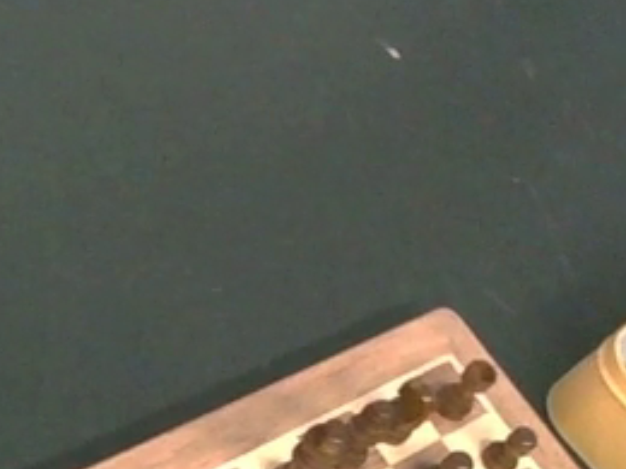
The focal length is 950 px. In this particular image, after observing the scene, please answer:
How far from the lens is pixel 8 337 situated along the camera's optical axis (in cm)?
39.9

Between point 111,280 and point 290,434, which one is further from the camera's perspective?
point 111,280

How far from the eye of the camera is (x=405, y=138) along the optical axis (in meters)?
0.57

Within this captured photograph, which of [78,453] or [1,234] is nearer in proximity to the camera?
[78,453]

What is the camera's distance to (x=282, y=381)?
40.7cm

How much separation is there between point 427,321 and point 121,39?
0.779ft

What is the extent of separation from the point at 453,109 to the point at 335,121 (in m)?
0.09

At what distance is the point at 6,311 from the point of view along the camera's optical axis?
407 millimetres

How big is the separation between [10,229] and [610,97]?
0.42 m

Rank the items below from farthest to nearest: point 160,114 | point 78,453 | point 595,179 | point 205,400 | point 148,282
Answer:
point 595,179 → point 160,114 → point 148,282 → point 205,400 → point 78,453

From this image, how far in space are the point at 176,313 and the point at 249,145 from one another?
122 millimetres

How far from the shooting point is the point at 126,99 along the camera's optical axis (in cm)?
51.1

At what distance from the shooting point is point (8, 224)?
17.14 inches

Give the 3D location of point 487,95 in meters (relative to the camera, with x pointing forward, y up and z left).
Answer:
(0.622, 0.086, -0.107)

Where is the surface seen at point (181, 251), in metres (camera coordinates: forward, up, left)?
(0.461, -0.008, 0.065)

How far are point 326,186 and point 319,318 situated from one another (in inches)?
3.49

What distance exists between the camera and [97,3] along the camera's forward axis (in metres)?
0.55

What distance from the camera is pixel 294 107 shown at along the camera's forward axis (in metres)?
0.55

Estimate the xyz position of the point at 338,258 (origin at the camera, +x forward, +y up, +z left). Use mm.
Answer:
(494, -13, -12)

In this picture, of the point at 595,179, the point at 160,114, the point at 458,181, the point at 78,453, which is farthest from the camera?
the point at 595,179

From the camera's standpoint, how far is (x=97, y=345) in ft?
1.35

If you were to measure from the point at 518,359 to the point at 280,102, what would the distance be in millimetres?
195

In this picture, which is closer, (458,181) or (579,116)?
(458,181)
